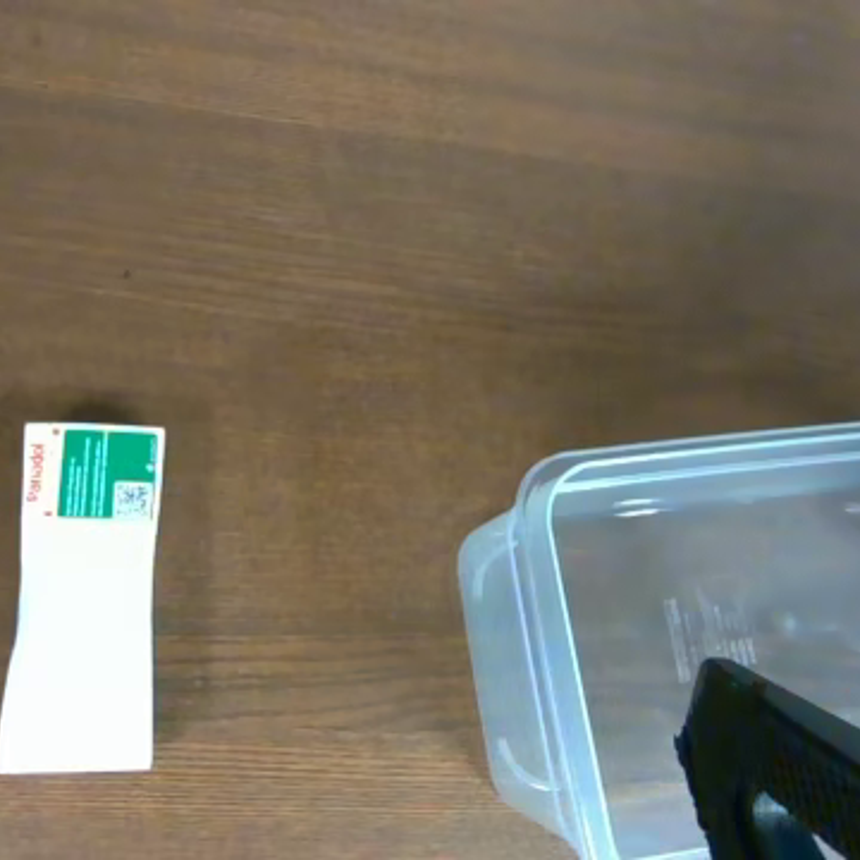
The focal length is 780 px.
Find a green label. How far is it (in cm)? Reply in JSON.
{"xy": [89, 474], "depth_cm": 28.1}
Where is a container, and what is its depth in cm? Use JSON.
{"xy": [794, 624], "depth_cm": 34.3}
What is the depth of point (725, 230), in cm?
40.2
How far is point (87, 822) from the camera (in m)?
0.277
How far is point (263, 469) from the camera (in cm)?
32.5
